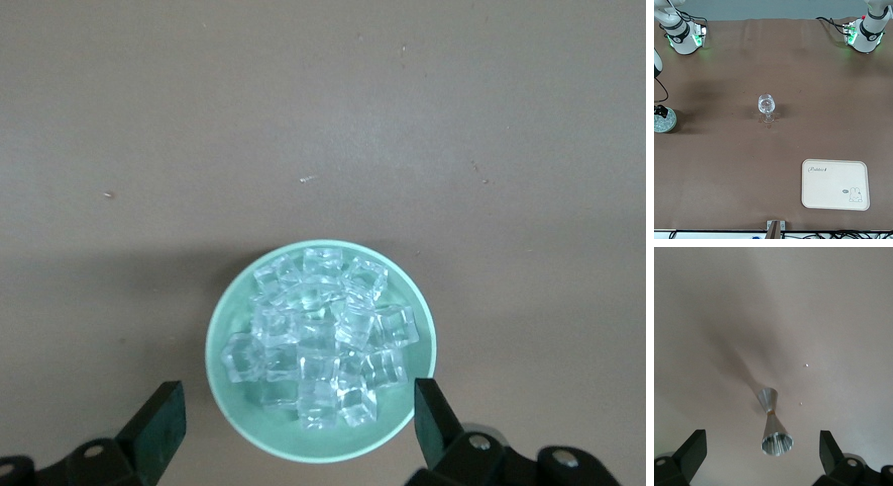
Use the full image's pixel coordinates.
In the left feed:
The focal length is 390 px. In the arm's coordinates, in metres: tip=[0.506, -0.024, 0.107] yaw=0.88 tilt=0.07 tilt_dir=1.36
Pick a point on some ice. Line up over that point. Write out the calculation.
Ice: at (318, 339)
Spot straight below the gripper: (298, 330)
Offset right in the picture ≈ 0.011 m
Offset up in the picture ≈ -0.007 m
Picture right, in the arm's axes = (cos(yaw), sin(yaw)) = (cos(0.88), sin(0.88)) = (0.637, 0.771)
Picture up, in the arm's axes = (-sin(yaw), cos(yaw)) = (-0.771, 0.637)
Move = offset right × picture right + offset up × picture up = 0.011 × (0.637, 0.771) + (-0.007) × (-0.771, 0.637) = (0.012, 0.004) m
Target = tip + move = (0.506, -0.024) + (0.012, 0.004) = (0.518, -0.020) m
Length of the move = √(0.012² + 0.004²) = 0.013 m
Lined up before the move (within 0.02 m)? 0.013 < 0.02, so yes
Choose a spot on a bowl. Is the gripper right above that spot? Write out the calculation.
Bowl: at (224, 400)
Spot straight below the gripper: (298, 330)
Offset right in the picture ≈ -0.045 m
Offset up in the picture ≈ -0.036 m
Picture right, in the arm's axes = (cos(yaw), sin(yaw)) = (cos(0.88), sin(0.88)) = (0.637, 0.771)
Picture up, in the arm's axes = (-sin(yaw), cos(yaw)) = (-0.771, 0.637)
Move = offset right × picture right + offset up × picture up = -0.045 × (0.637, 0.771) + (-0.036) × (-0.771, 0.637) = (-0.001, -0.058) m
Target = tip + move = (0.506, -0.024) + (-0.001, -0.058) = (0.505, -0.082) m
Length of the move = √((-0.001)² + (-0.058)²) = 0.058 m
Lined up (within 0.02 m)? 0.058 ≥ 0.02, so no
